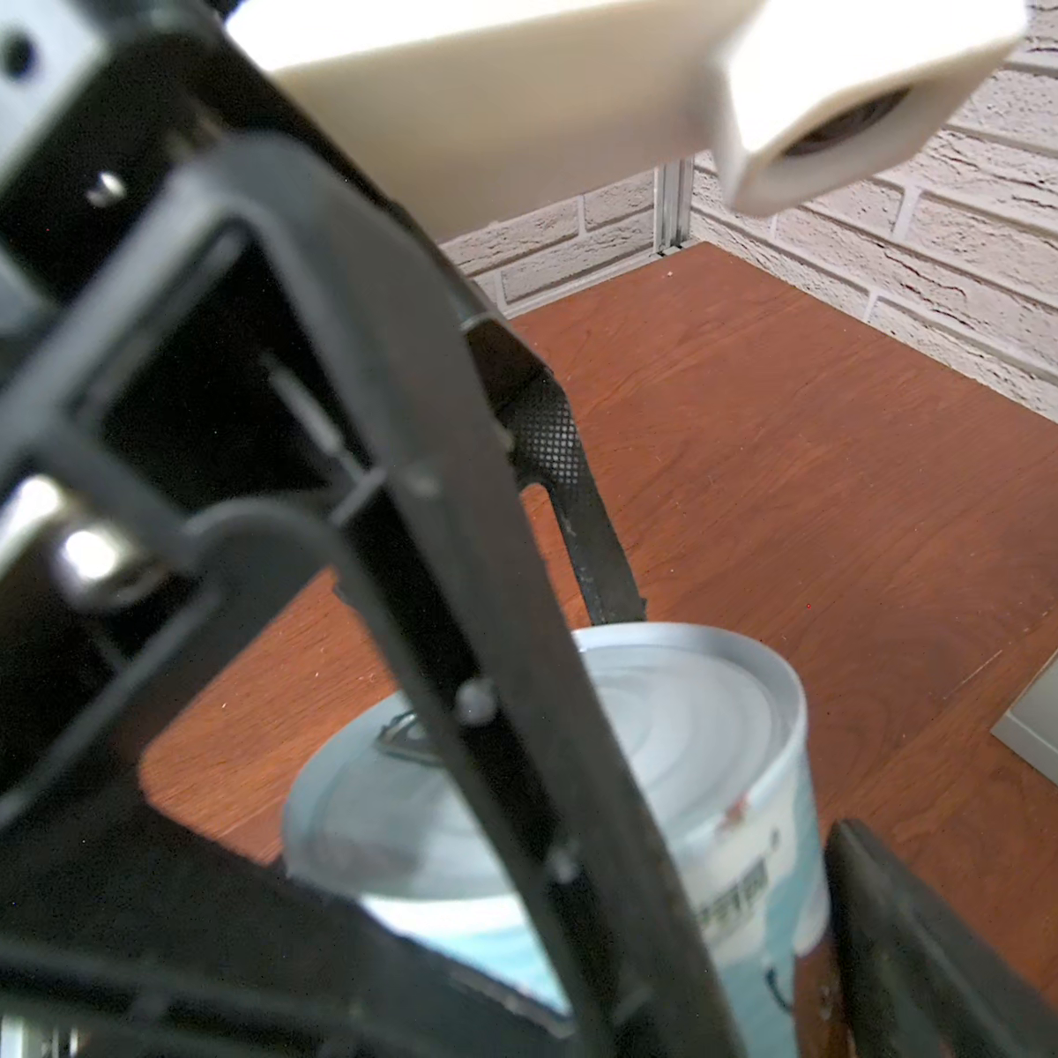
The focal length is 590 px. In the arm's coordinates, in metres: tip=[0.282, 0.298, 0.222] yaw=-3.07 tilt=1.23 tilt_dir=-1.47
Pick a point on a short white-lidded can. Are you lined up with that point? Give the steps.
Short white-lidded can: pixel (746, 824)
Going straight down, the gripper lands at: (617, 1018)
Offset right in the picture ≈ 0.021 m
Offset up in the picture ≈ -0.009 m (measured in the arm's xy plane; from this camera angle, the point appears above the landing spot)
Picture right, in the arm's axes = (cos(yaw), sin(yaw)) = (cos(-3.07), sin(-3.07)) = (-0.997, -0.072)
Picture up, in the arm's axes = (-sin(yaw), cos(yaw)) = (0.072, -0.997)
Move = offset right × picture right + offset up × picture up = 0.021 × (-0.997, -0.072) + (-0.009) × (0.072, -0.997) = (-0.022, 0.007) m
Target = tip + move = (0.282, 0.298) + (-0.022, 0.007) = (0.260, 0.305) m
Distance to move = √((-0.022)² + 0.007²) = 0.023 m
Lined up (within 0.02 m)? 0.023 ≥ 0.02, so no
